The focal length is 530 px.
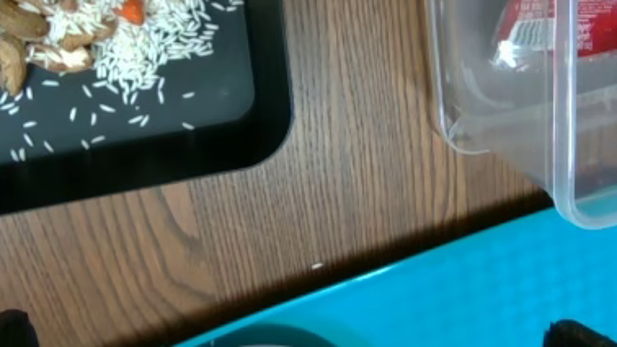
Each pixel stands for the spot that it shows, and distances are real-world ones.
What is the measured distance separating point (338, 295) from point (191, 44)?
173 millimetres

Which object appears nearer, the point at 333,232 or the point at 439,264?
the point at 333,232

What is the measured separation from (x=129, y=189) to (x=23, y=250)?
7.2 cm

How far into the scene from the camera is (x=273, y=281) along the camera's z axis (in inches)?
12.29

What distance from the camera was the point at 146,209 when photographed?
10.82 inches

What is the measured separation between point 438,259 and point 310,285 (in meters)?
0.083

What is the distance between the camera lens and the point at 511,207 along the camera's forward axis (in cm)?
34.1

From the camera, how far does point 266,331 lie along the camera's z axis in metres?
0.320

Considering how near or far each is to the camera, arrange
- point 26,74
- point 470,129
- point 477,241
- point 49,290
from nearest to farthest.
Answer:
point 26,74 → point 49,290 → point 470,129 → point 477,241

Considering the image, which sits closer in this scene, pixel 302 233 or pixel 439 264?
pixel 302 233

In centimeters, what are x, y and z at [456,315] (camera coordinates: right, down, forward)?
(9.8, 9.4, 35.8)

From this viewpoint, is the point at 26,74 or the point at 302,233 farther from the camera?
the point at 302,233

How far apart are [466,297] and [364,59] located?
0.581 ft

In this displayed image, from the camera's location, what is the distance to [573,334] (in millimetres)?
89

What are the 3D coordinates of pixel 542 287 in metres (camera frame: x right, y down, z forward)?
(0.161, 0.078, 0.372)

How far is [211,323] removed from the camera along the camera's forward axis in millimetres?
311

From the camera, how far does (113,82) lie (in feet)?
0.805

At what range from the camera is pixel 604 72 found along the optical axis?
1.020ft

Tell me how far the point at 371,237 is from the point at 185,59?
15.1 cm

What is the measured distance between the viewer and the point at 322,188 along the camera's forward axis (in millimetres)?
299

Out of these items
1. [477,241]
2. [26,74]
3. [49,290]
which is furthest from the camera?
[477,241]

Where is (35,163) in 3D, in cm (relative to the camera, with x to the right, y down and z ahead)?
(-13.2, -0.5, 25.0)

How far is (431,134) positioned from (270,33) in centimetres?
11.6
